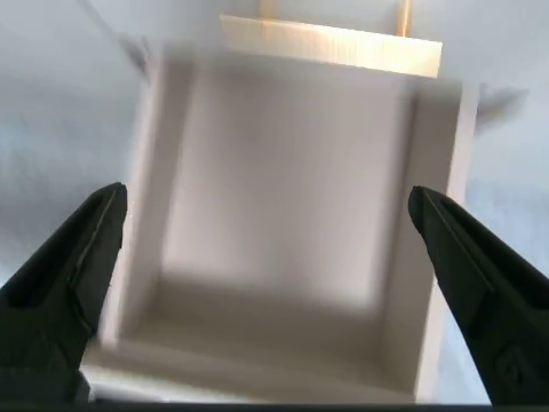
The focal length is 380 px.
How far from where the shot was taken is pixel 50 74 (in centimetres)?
46.8

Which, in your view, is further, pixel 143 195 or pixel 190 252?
pixel 190 252

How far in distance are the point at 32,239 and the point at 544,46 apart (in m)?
1.029

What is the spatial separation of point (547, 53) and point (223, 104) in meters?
0.359

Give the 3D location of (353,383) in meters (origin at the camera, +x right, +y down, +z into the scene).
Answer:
(0.091, 0.205, 0.439)

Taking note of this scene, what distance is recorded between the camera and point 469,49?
0.958 feet

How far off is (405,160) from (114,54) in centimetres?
38.7

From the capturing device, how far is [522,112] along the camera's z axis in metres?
0.406

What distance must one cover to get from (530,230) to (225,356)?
0.785 metres

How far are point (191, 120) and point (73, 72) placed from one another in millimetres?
158

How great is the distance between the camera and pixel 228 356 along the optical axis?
17.85 inches

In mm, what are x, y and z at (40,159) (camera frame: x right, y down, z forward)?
(-598, -119, 904)

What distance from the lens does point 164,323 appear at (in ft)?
1.640

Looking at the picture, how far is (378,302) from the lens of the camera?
52.4 centimetres

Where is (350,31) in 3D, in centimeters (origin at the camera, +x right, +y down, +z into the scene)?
(5.3, -12.2, 26.6)

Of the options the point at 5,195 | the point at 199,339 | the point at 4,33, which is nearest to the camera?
the point at 4,33

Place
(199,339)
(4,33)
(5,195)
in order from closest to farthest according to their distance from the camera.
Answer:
(4,33), (199,339), (5,195)

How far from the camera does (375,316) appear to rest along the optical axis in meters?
0.524

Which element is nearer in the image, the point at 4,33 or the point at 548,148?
the point at 4,33

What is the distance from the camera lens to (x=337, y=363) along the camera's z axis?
0.495 meters

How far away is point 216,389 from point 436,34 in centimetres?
36.6

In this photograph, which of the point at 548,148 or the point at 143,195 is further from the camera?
the point at 548,148

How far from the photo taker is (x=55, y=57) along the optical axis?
1.332ft
